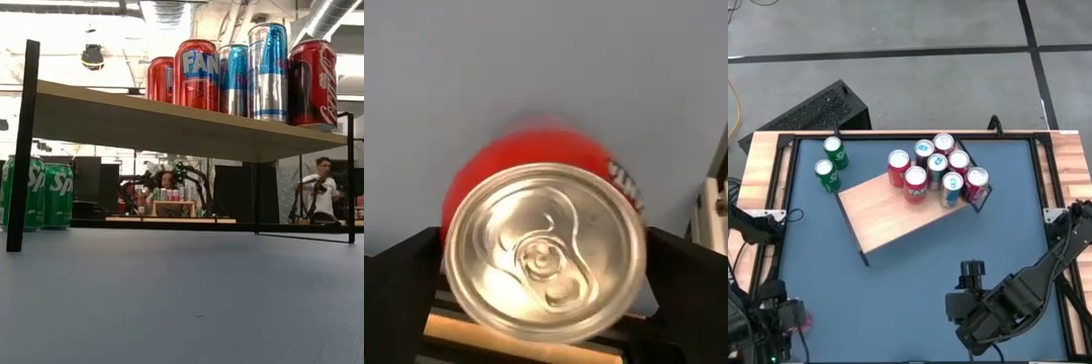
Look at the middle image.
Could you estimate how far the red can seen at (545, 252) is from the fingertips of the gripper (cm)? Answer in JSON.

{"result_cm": 2.6}

